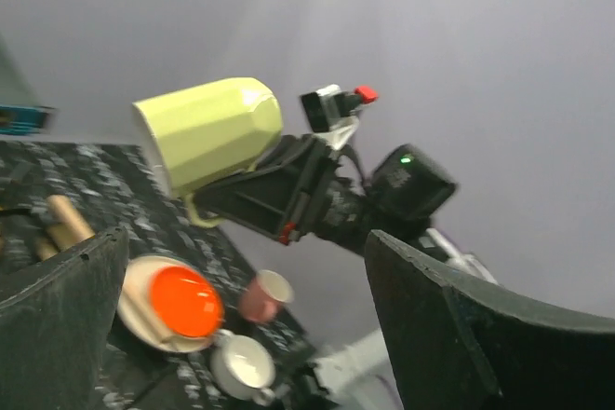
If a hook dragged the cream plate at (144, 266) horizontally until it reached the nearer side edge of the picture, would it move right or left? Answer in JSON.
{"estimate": "left"}
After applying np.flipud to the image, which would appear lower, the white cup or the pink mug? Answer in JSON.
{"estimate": "the pink mug"}
